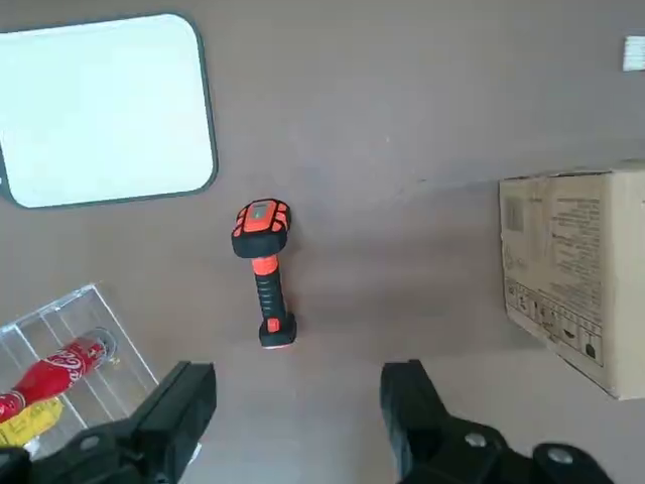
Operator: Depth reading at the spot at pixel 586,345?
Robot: 0.374 m
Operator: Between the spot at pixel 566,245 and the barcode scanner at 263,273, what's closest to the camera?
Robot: the spot at pixel 566,245
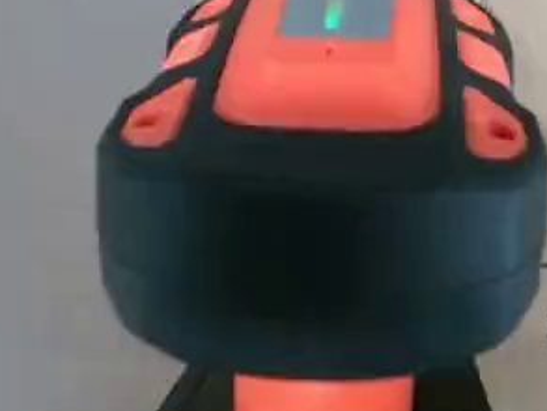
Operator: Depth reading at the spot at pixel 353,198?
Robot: 0.075 m
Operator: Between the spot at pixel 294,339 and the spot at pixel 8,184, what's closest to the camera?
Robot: the spot at pixel 294,339
